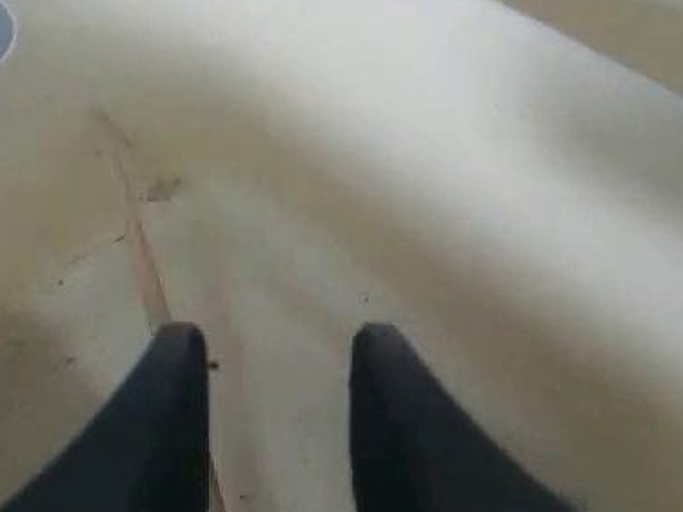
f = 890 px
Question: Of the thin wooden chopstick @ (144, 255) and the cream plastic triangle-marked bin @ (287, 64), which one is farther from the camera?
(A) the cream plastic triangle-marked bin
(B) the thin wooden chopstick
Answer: (B)

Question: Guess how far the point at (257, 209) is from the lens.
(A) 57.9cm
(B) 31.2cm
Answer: (B)

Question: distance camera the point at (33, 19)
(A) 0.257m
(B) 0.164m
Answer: (A)

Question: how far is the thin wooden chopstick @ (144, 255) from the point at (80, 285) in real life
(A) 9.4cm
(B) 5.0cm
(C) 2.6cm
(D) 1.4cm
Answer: (C)

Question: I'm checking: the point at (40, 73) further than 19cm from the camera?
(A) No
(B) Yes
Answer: (B)

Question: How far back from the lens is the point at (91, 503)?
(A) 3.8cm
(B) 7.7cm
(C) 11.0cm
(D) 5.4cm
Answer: (B)

